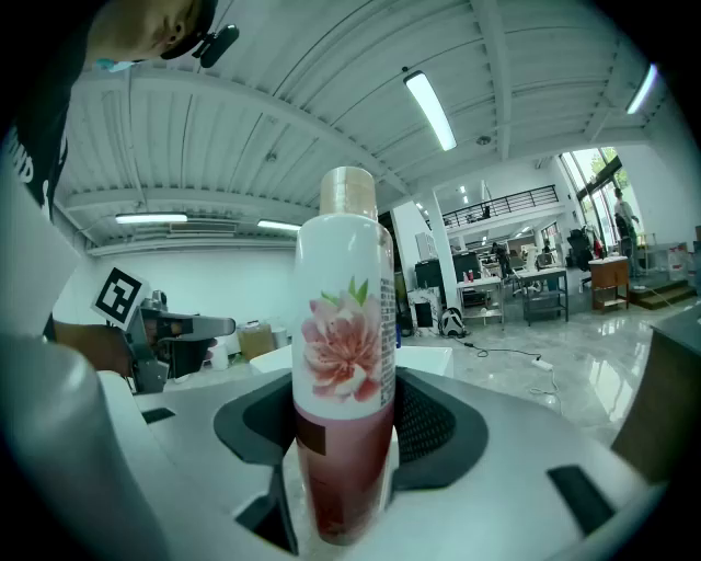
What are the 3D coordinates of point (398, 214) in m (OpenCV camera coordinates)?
(1.076, -1.572, 3.645)

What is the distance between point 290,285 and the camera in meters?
4.245

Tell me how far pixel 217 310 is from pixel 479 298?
5.201 m

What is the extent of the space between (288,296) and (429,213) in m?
3.791

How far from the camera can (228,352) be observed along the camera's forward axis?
2.811 meters

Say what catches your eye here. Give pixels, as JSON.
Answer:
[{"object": "bottle", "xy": [345, 373]}]

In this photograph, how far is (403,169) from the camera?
96.78 inches

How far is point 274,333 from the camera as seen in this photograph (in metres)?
3.249

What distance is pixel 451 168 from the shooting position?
237.5 centimetres

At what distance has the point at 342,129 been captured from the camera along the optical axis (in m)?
1.537

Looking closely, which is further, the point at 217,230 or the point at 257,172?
the point at 217,230

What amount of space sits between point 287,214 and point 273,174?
118.8 centimetres

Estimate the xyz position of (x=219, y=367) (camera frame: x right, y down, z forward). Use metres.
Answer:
(-2.381, 1.553, 2.296)

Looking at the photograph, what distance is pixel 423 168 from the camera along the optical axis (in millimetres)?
2436

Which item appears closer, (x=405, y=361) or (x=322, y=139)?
(x=405, y=361)

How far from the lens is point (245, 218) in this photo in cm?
277.0

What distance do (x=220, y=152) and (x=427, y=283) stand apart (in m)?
3.938

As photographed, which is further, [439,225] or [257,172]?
[439,225]
